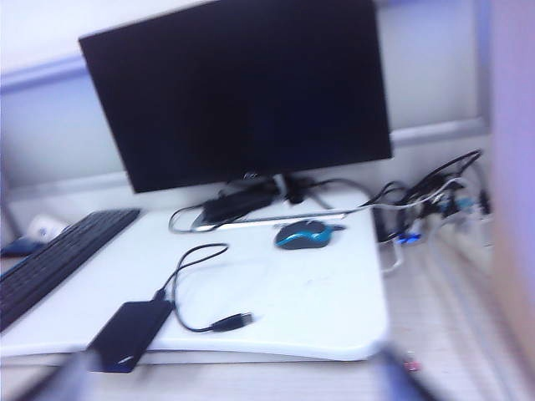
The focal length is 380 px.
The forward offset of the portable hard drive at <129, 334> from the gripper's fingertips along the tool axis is 10.2 inches.
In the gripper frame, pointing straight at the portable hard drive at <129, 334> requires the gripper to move down.
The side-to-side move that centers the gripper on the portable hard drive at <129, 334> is 7.1 inches left.
